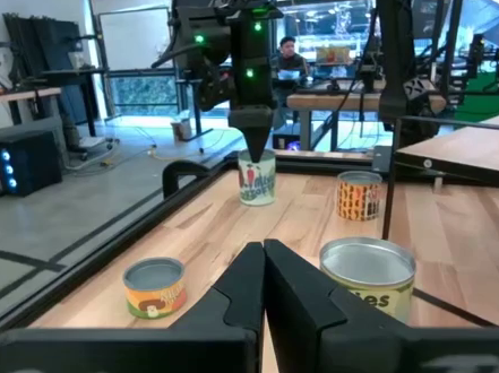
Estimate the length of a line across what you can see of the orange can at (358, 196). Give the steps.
True size ~ 7.3 cm
Edges: (358, 220), (360, 172)
Apparent size = sqrt((360 - 358)**2 + (220 - 172)**2) = 48 px
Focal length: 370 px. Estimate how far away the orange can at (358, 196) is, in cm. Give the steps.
Distance = focal length * true size / apparent size = 370 * 7.3 / 48 = 56.3 cm
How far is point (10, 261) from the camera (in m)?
2.019
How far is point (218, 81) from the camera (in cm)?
51.5
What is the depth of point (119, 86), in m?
4.760
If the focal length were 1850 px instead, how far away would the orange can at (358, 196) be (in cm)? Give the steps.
Distance = focal length * true size / apparent size = 1850 * 7.3 / 48 = 281.4 cm
